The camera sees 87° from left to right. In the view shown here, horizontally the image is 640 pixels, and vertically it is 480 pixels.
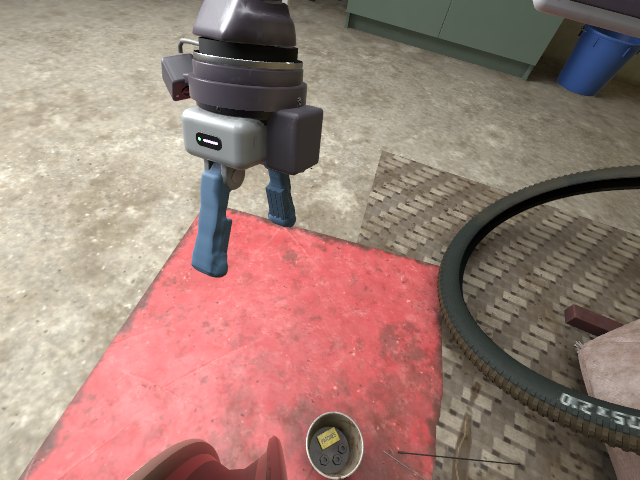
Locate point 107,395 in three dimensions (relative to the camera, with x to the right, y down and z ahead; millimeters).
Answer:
(-363, 266, 577)

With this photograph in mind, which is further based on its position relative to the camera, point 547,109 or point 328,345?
point 547,109

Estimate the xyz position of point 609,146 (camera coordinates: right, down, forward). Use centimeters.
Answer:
(122.1, -39.4, 142.3)

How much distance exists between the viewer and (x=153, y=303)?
69.3cm

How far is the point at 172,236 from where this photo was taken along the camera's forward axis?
2.650 feet

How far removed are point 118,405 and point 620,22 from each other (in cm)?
84.2

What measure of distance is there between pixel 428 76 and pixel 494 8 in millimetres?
423

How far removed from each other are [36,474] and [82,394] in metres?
0.11

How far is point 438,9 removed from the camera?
5.405 feet

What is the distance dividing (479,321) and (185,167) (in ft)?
2.86

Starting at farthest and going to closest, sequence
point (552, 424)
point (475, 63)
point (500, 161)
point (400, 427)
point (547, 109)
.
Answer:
point (475, 63), point (547, 109), point (500, 161), point (552, 424), point (400, 427)

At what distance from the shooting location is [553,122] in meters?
1.49

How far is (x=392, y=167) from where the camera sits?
43.62 inches

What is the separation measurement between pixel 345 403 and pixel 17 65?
152.7 centimetres

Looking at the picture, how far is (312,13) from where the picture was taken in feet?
6.35

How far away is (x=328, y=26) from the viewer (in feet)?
6.04

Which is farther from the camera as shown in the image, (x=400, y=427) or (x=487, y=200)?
(x=487, y=200)

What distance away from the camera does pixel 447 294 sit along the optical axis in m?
0.74

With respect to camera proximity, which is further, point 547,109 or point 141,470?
point 547,109

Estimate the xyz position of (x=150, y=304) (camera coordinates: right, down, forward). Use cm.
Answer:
(-34.7, 13.2, 69.1)

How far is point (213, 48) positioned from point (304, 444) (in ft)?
1.96

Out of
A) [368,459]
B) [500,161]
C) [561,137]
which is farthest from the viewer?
[561,137]

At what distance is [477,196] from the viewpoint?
3.527 feet
